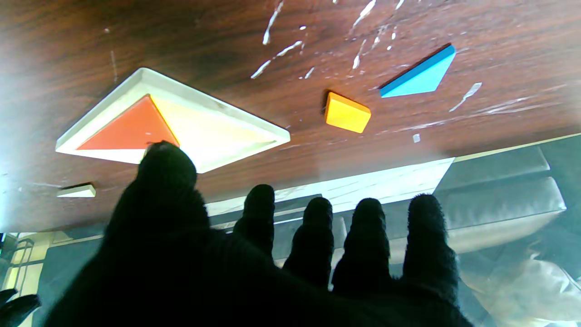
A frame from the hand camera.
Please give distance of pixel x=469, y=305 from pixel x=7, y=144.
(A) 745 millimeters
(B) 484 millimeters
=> A
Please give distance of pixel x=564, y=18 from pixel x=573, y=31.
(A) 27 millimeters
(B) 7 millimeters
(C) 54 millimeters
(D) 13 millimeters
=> A
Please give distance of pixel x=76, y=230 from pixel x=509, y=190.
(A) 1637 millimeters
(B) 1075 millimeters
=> B
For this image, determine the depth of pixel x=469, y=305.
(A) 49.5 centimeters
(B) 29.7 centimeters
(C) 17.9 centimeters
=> A
